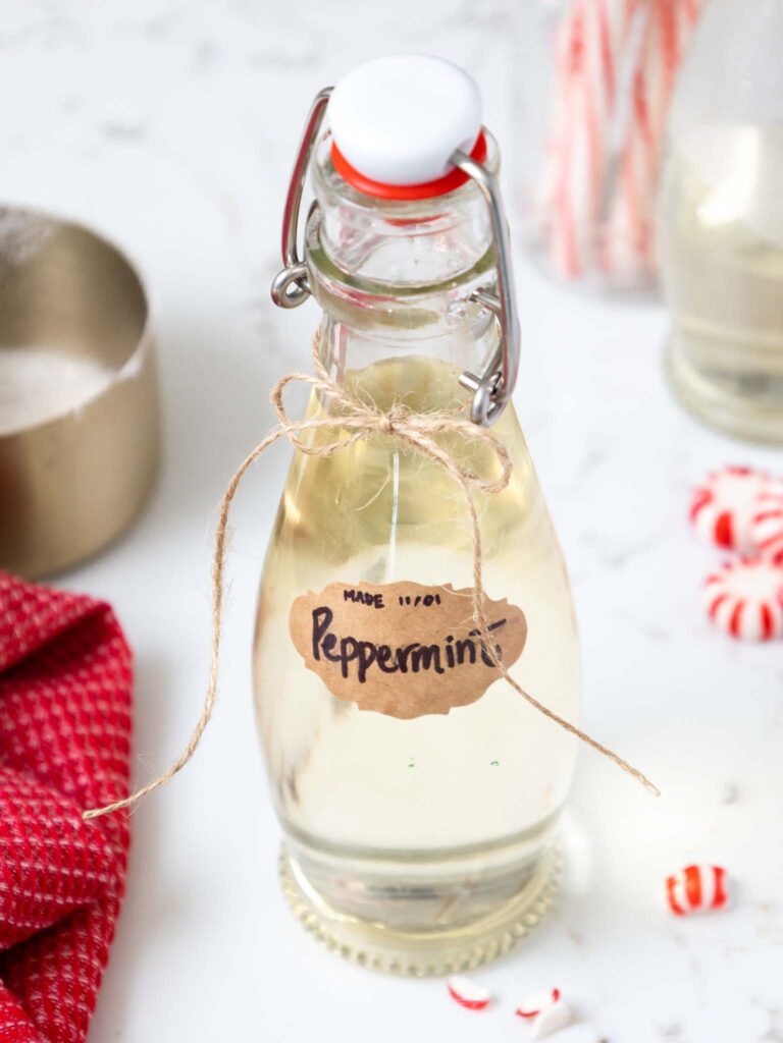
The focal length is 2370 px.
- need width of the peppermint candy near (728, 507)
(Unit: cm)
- Approximately 2.2cm
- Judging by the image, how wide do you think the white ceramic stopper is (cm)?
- Approximately 2.7cm
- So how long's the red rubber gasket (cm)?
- Approximately 2.5cm
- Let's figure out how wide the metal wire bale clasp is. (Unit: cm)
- Approximately 4.4cm
